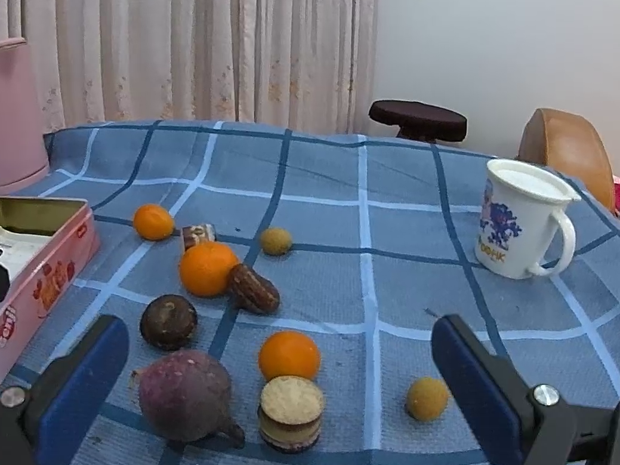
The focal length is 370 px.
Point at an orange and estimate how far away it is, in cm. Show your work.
Location: (293, 354)
Edge pixels: (257, 356), (320, 354)
Size in the image = sqrt((320 - 257)^2 + (356 - 354)^2) = 63 px
Physical size ≈ 3.6 cm
Depth = focal length * physical size / size in the image = 370 * 3.6 / 63 = 21.1 cm
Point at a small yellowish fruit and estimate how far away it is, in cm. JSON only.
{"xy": [426, 400], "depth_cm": 17.5}
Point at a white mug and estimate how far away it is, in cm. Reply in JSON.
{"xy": [526, 203], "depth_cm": 27.0}
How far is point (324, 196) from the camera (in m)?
0.44
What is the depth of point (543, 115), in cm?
114.8
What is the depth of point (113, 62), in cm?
114.1
